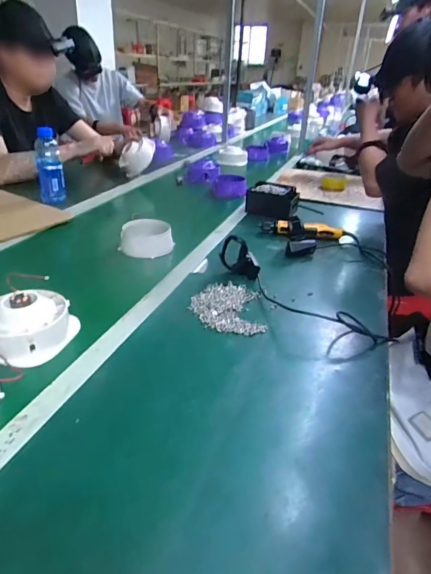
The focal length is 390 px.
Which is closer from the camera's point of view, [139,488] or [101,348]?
[139,488]

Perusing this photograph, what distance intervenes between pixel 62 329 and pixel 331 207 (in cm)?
95.1

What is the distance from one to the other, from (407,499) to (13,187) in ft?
4.603

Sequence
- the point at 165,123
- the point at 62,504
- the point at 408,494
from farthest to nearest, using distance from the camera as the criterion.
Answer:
the point at 165,123 > the point at 408,494 > the point at 62,504

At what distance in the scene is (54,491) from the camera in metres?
0.405

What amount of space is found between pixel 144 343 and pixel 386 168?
985 mm

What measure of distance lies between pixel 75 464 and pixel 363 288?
61.7 cm

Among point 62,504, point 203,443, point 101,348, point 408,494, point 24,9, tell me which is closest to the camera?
point 62,504

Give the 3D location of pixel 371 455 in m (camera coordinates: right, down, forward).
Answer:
(0.174, 0.188, 0.436)

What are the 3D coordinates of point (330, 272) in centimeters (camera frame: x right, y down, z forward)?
(25.6, -3.2, 86.8)

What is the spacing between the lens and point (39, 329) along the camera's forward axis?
57.8 centimetres

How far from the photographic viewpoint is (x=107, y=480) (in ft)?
1.393

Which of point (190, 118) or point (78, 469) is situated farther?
point (190, 118)

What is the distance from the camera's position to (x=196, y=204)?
1.399 metres

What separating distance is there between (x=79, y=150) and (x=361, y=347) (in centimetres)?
107.2

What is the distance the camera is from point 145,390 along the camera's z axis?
522 mm

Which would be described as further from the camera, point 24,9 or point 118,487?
point 24,9

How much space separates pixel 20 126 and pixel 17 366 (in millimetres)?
1229

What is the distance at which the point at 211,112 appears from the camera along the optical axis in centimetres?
210.8

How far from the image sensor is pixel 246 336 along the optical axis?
647 mm

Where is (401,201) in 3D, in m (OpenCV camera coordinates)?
(0.565, -0.259, 1.189)

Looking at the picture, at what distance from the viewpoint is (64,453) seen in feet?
1.448

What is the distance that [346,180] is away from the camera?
138.1 cm
